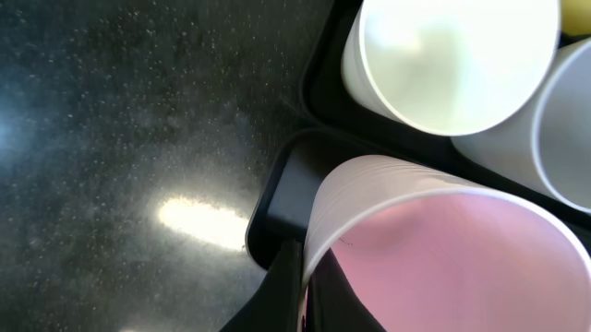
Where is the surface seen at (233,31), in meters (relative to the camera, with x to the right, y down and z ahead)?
(-0.036, -0.086, 0.191)

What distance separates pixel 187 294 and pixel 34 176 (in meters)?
0.129

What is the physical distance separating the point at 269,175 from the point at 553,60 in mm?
156

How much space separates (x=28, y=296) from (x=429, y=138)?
0.296 metres

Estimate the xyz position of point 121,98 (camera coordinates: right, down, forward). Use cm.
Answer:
(-10.8, -4.4, 19.2)

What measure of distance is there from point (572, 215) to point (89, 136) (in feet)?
1.061

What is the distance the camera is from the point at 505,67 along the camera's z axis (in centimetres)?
12.8

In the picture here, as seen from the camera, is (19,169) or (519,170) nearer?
(519,170)

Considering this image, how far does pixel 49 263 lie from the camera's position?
203 millimetres

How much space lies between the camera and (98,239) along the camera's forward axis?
20.3 cm

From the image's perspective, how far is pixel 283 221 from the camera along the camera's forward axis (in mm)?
206

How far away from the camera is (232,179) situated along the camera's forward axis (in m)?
0.203

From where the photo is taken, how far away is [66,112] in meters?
0.192

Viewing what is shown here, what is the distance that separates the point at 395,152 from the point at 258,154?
0.093 m

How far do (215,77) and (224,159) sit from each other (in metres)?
0.054

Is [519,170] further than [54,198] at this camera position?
No

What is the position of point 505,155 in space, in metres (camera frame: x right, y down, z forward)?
(0.107, -0.006, 0.146)

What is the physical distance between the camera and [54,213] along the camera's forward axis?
19.9cm

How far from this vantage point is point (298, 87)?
0.197 meters

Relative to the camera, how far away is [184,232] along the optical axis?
206mm

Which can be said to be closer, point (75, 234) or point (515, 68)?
point (515, 68)
